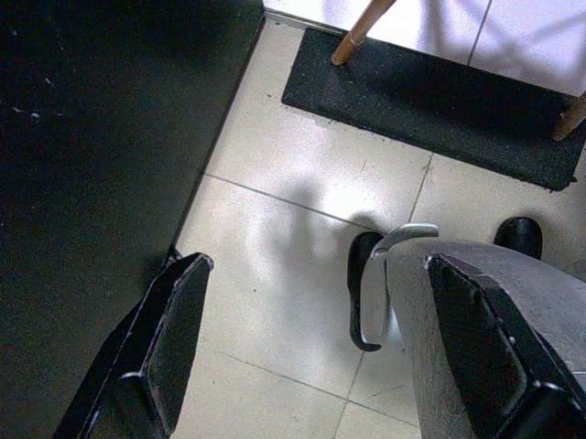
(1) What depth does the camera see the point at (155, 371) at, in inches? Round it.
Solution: ~3 in
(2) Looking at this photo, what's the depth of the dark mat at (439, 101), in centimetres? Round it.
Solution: ~58 cm
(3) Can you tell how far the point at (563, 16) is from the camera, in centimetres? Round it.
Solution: ~56 cm
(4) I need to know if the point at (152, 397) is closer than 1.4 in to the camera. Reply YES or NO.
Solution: NO
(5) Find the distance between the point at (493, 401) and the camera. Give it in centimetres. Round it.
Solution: ~7 cm
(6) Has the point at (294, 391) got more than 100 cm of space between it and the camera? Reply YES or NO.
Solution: NO
